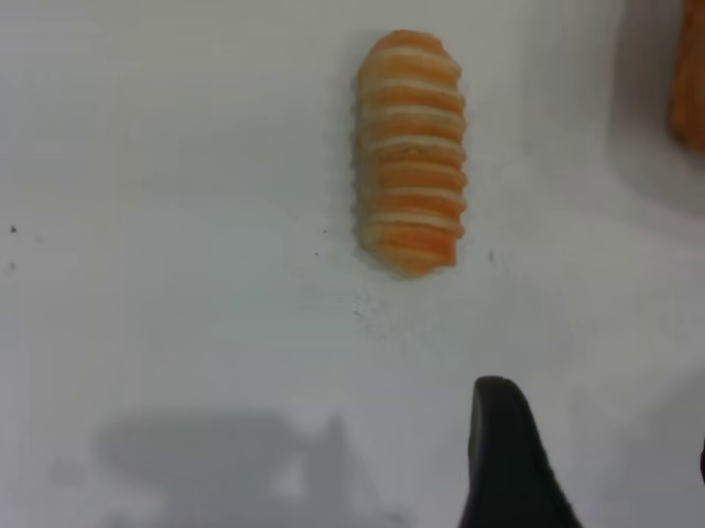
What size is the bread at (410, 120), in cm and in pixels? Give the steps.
Actual size ≈ 14.8 cm
Endpoints: (409, 31), (414, 275)
Size in the image = √((414 − 409)² + (275 − 31)²) = 244 px
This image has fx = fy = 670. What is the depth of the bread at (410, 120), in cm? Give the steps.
Distance = focal length × actual size ÷ size in the image = 670 × 14.8 ÷ 244 = 40.6 cm
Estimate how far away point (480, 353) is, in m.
0.399
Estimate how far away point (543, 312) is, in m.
0.414
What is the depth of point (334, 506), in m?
0.362
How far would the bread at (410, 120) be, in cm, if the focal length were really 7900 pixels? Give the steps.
Distance = focal length × actual size ÷ size in the image = 7900 × 14.8 ÷ 244 = 479.2 cm
